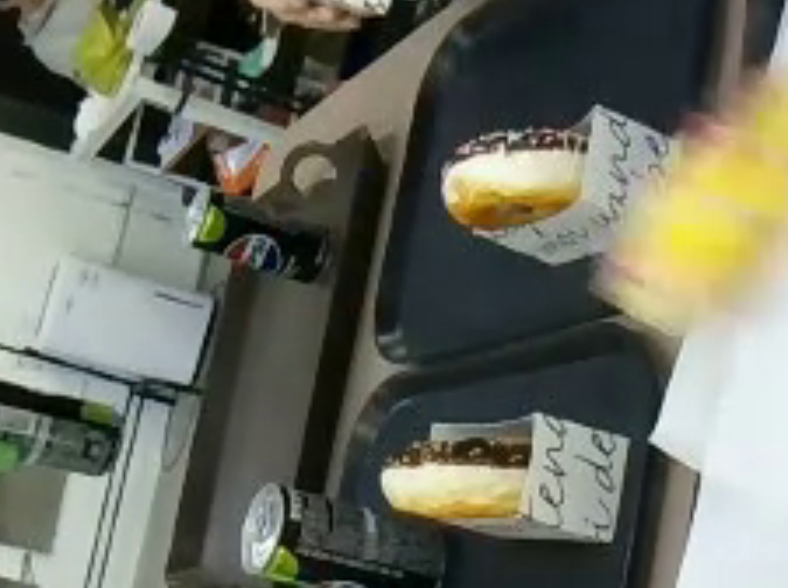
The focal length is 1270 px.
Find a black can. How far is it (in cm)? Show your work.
Position in the image: (309, 537)
Opposite edges: (243, 522), (442, 579)
Apparent span = √((442 − 243)² + (579 − 522)²) = 207 px
Actual span ≈ 12.0 cm
Distance from the camera = focal length × actual span / apparent span = 1270 × 12.0 / 207 = 73.6 cm
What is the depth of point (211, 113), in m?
3.622
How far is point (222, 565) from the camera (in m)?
1.092
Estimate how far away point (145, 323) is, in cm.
452.8
